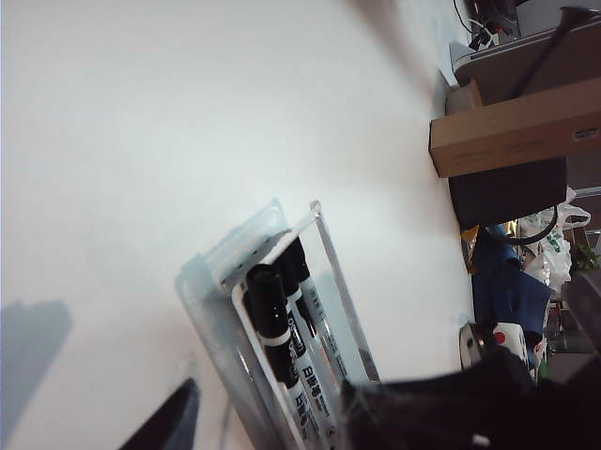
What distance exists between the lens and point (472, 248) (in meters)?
0.740

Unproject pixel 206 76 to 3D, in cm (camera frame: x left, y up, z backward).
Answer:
(5.6, 8.2, -23.5)

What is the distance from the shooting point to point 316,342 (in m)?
0.267

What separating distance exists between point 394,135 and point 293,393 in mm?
349

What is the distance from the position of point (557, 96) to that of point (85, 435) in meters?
0.629

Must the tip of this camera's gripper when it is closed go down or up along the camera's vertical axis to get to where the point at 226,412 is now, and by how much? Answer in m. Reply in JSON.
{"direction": "down", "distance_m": 0.057}

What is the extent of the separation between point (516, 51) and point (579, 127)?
0.706 ft

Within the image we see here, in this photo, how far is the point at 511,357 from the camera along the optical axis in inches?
8.59

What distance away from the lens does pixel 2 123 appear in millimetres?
145

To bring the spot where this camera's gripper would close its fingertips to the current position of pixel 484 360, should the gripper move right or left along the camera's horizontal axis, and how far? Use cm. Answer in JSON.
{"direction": "right", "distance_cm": 10.0}

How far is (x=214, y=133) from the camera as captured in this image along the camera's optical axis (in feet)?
0.771

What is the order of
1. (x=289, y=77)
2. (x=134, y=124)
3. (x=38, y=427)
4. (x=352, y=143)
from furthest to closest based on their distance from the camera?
(x=352, y=143) → (x=289, y=77) → (x=134, y=124) → (x=38, y=427)

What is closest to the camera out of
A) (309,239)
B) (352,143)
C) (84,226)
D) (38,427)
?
(38,427)

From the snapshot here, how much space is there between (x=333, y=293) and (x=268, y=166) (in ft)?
0.312

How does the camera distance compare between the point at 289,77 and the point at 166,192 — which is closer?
the point at 166,192

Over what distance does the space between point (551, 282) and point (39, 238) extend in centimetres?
149.4

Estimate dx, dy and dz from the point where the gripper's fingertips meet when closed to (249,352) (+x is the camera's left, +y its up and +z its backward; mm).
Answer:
(22, -29, -133)

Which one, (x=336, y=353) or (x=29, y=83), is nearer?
(x=29, y=83)

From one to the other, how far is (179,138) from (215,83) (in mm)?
48

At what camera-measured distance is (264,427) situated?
232mm

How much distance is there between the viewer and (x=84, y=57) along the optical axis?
0.174 metres

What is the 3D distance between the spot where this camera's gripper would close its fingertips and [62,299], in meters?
0.100

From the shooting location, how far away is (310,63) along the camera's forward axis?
34.1 centimetres

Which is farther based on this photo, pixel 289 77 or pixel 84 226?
pixel 289 77

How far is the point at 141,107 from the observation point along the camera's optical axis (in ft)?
0.641

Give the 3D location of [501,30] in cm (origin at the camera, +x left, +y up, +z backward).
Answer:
(-52.6, 53.4, -116.7)

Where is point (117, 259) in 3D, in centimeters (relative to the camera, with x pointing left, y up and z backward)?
(7.8, -1.4, -17.5)
